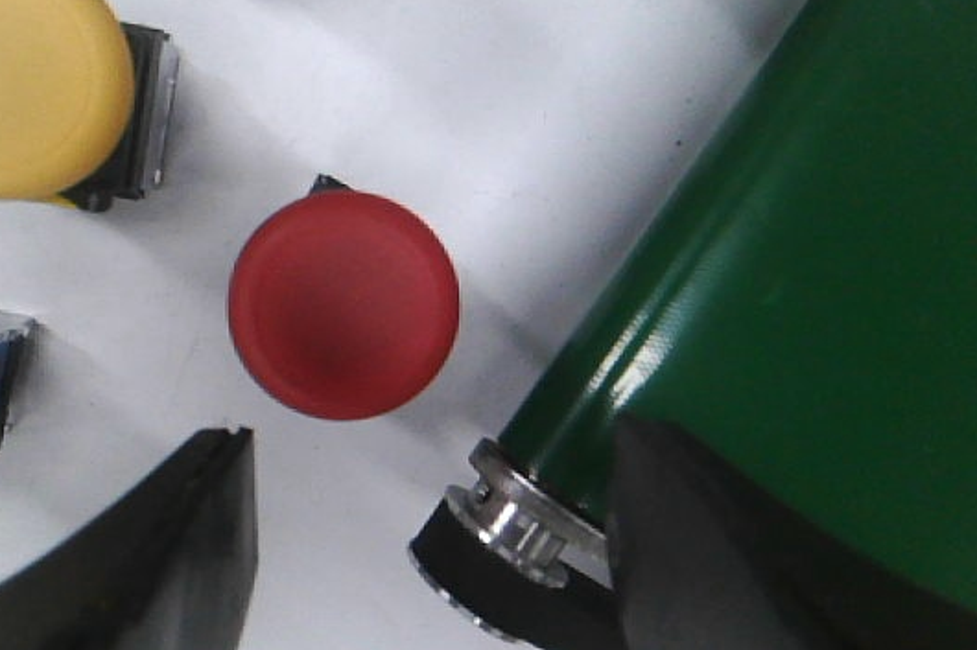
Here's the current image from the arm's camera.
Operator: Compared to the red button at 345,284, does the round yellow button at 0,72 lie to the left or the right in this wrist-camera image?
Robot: left
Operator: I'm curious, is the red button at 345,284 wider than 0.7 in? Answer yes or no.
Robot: Yes
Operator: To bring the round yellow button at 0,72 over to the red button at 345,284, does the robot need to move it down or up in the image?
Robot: down
